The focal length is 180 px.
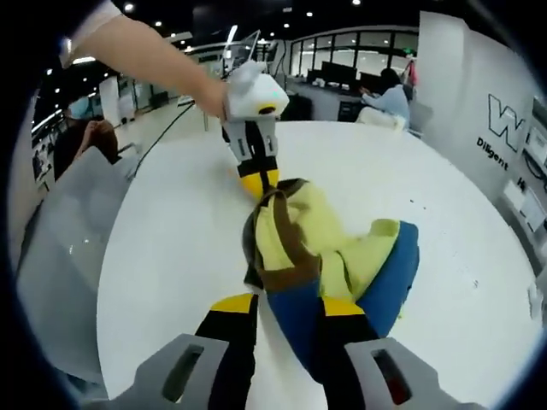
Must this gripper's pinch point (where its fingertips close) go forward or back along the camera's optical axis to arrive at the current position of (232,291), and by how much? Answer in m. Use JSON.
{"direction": "forward", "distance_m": 0.054}

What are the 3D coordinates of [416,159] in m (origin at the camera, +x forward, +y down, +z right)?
(0.479, -0.189, 0.458)

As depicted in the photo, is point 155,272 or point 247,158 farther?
point 247,158

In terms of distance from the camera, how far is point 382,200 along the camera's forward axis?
12.00 inches

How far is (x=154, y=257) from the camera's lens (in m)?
0.20

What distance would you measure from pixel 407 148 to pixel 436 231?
1.468 feet

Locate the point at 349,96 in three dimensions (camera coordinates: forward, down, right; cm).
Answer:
(164.5, -133.1, 74.4)

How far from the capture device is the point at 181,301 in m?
0.17

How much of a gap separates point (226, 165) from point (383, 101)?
1.93 metres

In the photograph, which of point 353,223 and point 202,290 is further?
point 353,223

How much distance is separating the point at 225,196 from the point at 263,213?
0.12m

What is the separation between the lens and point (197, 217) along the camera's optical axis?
255 mm

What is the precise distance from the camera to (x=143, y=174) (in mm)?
344

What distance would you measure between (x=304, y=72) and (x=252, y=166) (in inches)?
240.44

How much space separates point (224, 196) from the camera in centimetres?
29.1

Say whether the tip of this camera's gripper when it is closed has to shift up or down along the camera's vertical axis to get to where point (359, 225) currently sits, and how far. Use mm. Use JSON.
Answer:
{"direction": "up", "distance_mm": 38}

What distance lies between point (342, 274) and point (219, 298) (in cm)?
13.0

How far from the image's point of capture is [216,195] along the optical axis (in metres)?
0.29

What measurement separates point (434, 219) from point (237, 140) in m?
0.39

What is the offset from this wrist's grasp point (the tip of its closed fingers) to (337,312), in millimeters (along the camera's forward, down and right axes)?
(-42, -2, 18)

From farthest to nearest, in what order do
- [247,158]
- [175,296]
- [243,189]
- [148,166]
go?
[148,166]
[243,189]
[247,158]
[175,296]

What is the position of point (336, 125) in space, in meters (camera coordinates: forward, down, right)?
(0.602, -0.331, 0.198)

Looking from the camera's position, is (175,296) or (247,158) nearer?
(175,296)

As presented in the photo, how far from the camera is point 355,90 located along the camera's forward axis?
76.16 inches

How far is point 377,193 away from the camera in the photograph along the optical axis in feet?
1.04

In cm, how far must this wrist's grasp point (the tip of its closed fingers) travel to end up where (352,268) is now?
5.3

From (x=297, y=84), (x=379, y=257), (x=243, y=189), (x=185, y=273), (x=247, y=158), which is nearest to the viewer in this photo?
(x=379, y=257)
